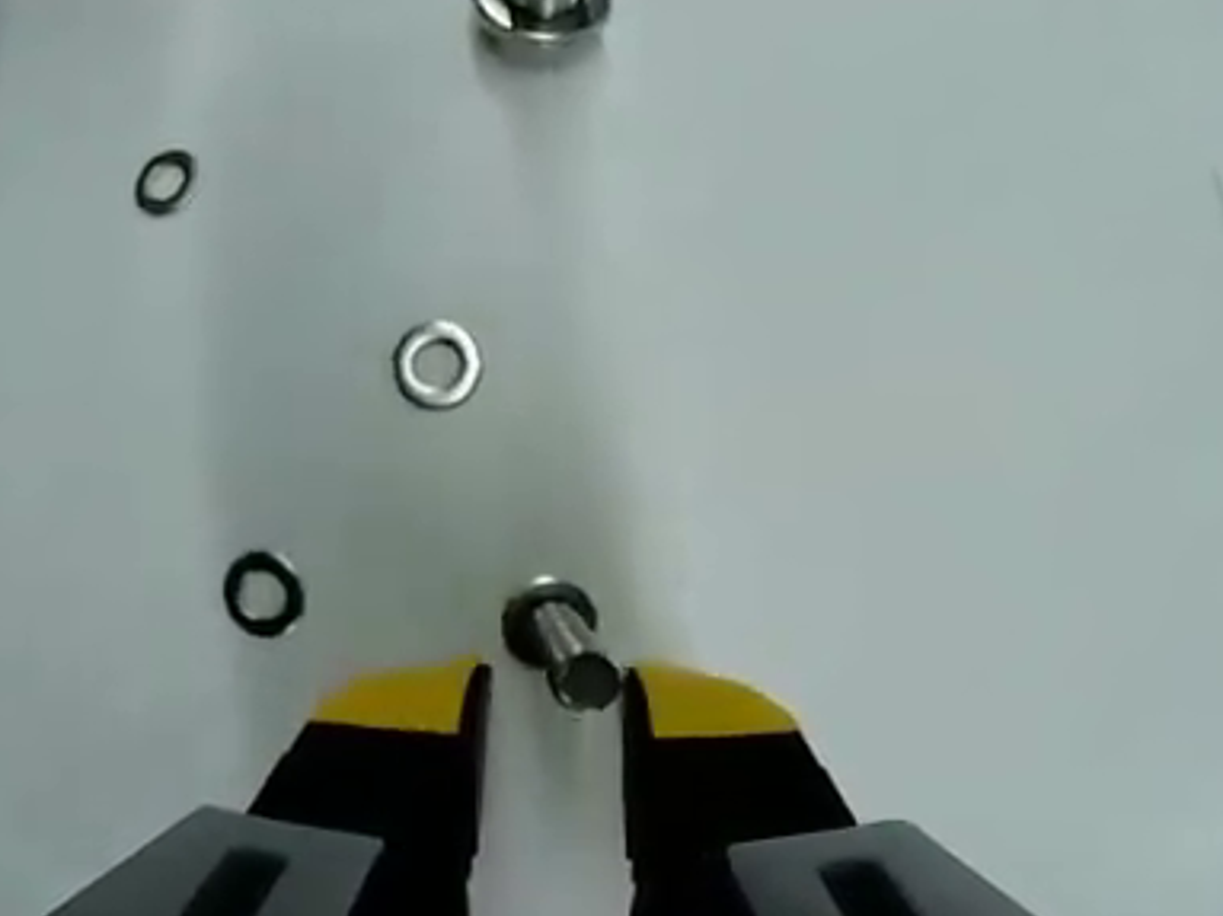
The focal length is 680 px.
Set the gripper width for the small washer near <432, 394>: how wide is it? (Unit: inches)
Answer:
Approximately 0.7in
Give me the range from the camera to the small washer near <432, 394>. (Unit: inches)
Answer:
Approximately 5.8in
